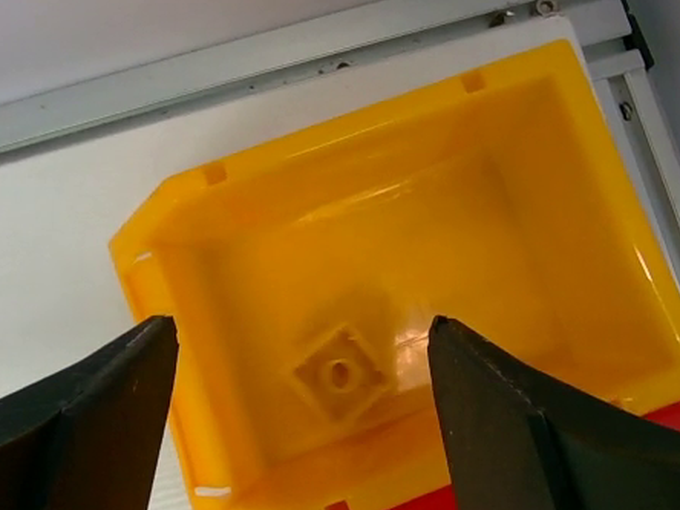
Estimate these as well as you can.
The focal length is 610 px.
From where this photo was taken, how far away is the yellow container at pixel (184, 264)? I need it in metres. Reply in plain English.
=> About 0.236 meters from the camera.
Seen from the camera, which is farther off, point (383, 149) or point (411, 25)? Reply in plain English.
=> point (411, 25)
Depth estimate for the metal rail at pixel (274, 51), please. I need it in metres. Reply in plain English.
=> Maybe 0.294 meters.
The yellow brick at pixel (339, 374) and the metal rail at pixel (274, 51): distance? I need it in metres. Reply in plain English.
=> Roughly 0.159 meters in a straight line.
